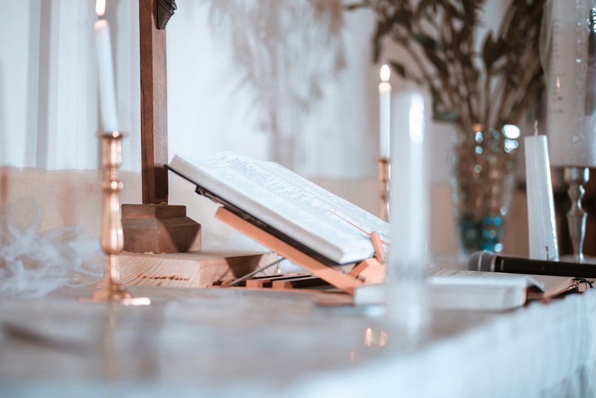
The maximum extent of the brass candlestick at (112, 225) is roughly 195 mm.
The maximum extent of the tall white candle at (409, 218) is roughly 228 mm.
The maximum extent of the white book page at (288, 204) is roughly 297 mm.
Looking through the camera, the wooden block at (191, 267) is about 1302 mm away.
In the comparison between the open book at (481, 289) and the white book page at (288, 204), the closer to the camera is the open book.
